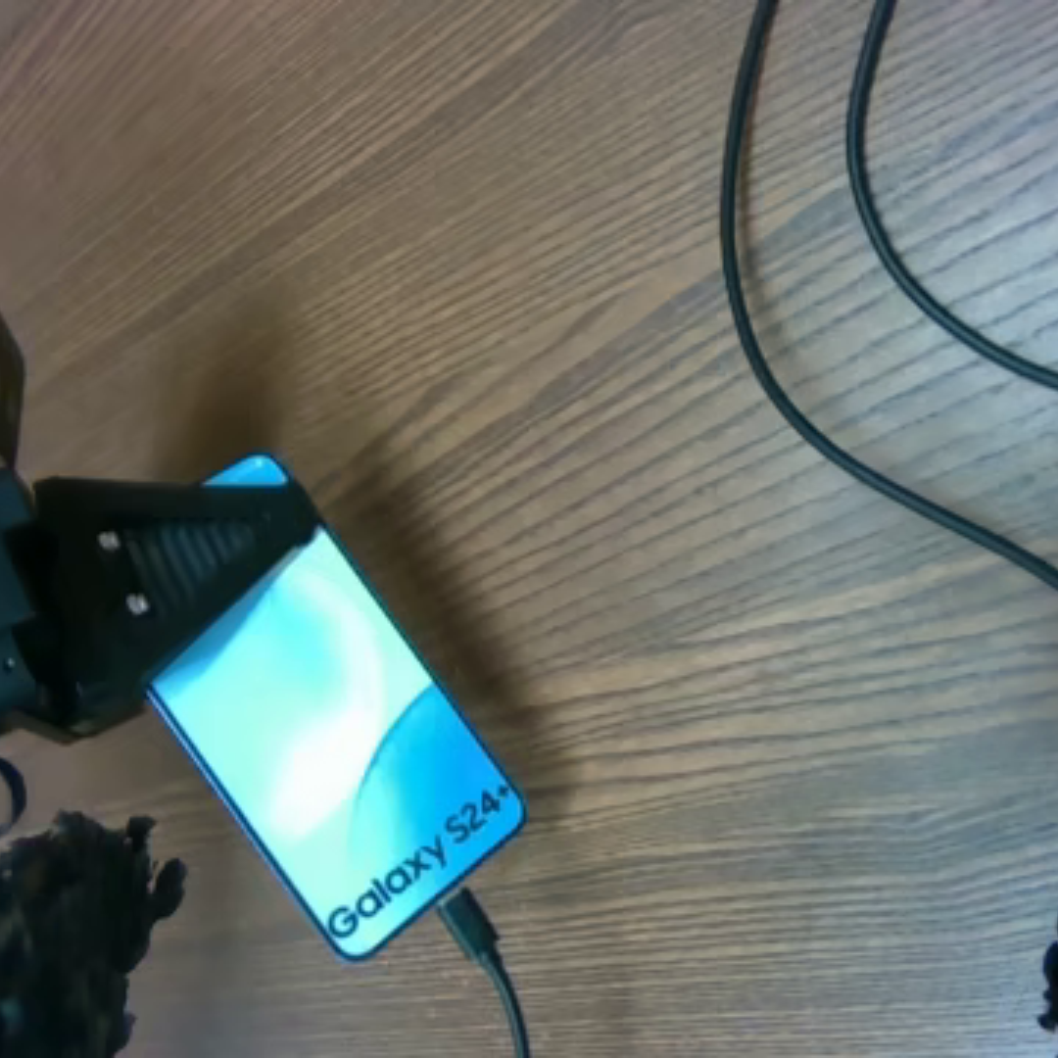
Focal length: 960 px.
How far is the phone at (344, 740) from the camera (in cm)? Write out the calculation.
Real span: about 7.8 cm
Opposite edges: (238, 817), (434, 676)
Span in the image = sqrt((434 - 238)^2 + (817 - 676)^2) = 241 px
Distance from the camera = focal length * real span / span in the image = 960 * 7.8 / 241 = 31.1 cm
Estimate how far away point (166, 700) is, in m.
0.311
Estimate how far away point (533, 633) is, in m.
0.358
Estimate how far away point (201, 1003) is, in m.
0.460
